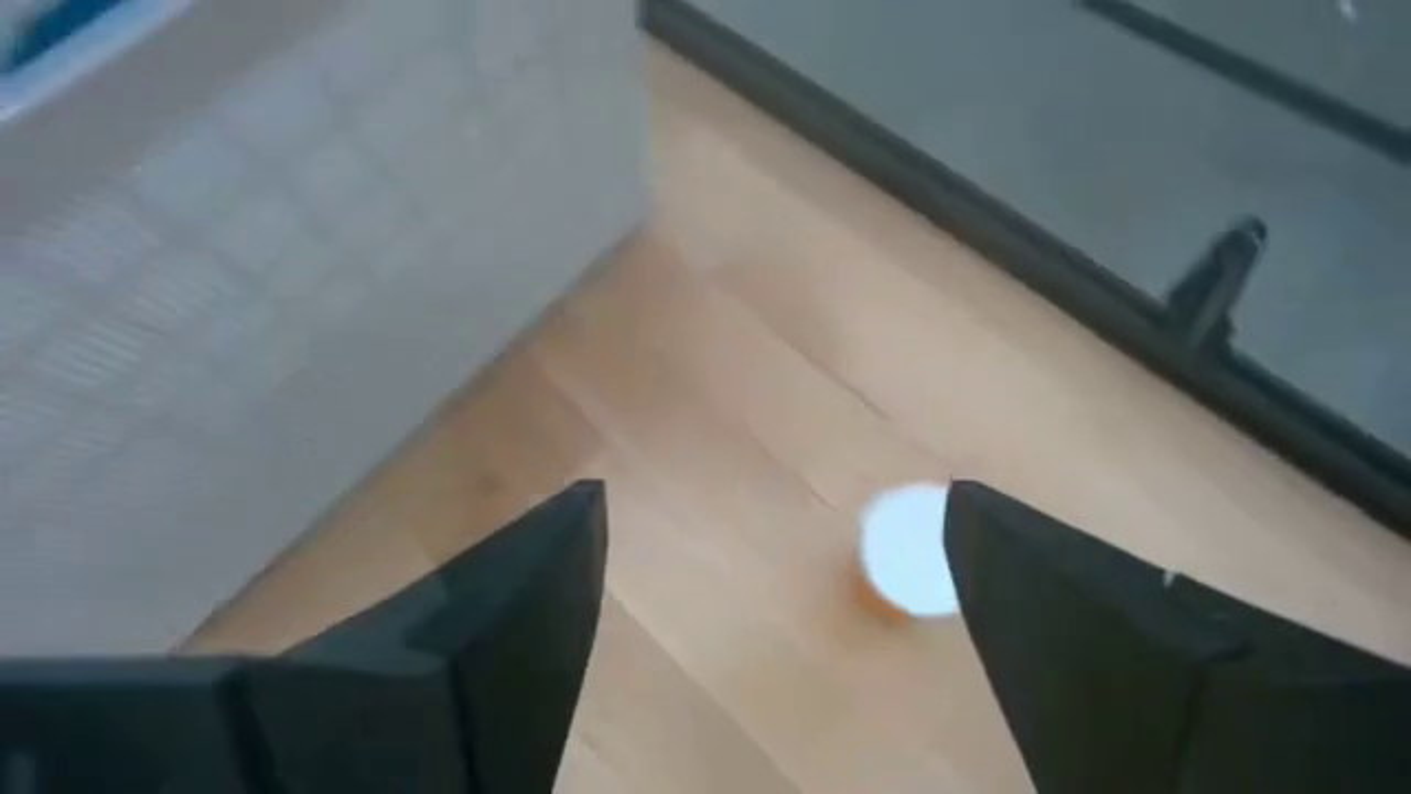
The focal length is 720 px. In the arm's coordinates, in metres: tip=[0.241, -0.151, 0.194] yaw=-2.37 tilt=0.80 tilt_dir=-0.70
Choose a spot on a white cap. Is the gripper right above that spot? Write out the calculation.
White cap: pixel (905, 550)
Going straight down, the gripper lands at: (777, 651)
Error right in the image ≈ 0.043 m
Error up in the image ≈ 0.026 m
Image right, in the arm's axes = (cos(yaw), sin(yaw)) = (cos(-2.37), sin(-2.37)) = (-0.717, -0.697)
Image up, in the arm's axes = (-sin(yaw), cos(yaw)) = (0.697, -0.717)
Move = error right · image right + error up · image up = 0.043 · (-0.717, -0.697) + 0.026 · (0.697, -0.717) = (-0.013, -0.049) m
Goal = tip + move = (0.241, -0.151) + (-0.013, -0.049) = (0.228, -0.200) m
Distance to move = √((-0.013)² + (-0.049)²) = 0.051 m
Lined up (within 0.02 m)? 0.051 ≥ 0.02, so no
